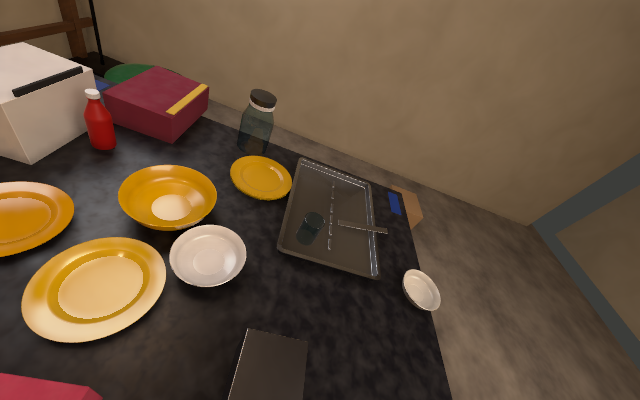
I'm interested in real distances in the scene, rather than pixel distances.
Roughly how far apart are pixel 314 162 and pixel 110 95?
0.829 meters

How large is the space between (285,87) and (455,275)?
99.21 inches

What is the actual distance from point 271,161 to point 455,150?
2609 millimetres

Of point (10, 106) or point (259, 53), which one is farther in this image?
point (259, 53)

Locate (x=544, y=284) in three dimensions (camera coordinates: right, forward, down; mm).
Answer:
(2541, 2814, 957)

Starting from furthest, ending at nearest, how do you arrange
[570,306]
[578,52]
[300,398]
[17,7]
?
1. [570,306]
2. [578,52]
3. [17,7]
4. [300,398]

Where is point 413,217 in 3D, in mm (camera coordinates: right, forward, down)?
(901, 2397, 169)

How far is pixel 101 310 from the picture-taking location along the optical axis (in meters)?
0.571

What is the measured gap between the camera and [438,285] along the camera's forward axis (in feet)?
7.094

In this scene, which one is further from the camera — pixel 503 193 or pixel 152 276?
pixel 503 193

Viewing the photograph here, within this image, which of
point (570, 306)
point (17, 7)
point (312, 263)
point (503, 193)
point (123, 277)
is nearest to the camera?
point (123, 277)

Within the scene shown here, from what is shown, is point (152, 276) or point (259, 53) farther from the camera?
point (259, 53)

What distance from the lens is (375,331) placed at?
31.42 inches

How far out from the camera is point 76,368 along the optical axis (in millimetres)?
499

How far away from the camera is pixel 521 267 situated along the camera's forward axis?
9.423ft

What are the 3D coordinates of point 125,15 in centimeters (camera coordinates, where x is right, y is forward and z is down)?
(-179.7, 229.7, -170.5)

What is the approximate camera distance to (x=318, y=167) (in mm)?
1256

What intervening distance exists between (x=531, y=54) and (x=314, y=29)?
6.490 ft

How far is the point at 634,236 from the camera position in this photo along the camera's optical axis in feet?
10.082

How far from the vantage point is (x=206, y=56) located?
2.478m

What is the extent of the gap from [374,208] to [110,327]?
3.400ft

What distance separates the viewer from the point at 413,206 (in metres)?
2.456

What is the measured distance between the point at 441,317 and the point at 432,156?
1.862 metres
